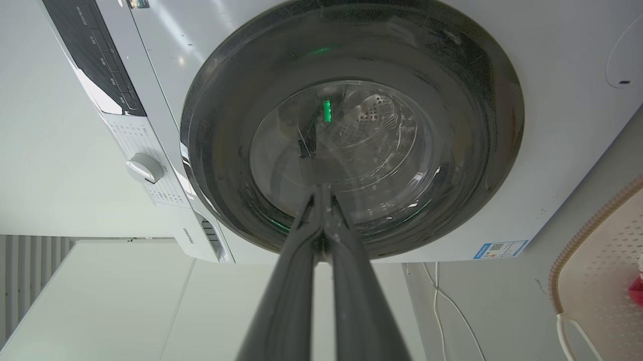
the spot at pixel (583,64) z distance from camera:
333 millimeters
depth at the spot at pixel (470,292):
871 millimeters
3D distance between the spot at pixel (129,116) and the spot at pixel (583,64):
661 millimeters
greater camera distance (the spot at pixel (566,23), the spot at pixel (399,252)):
The spot at pixel (399,252)
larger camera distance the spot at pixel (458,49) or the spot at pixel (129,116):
The spot at pixel (129,116)
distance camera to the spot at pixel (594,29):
307 millimeters
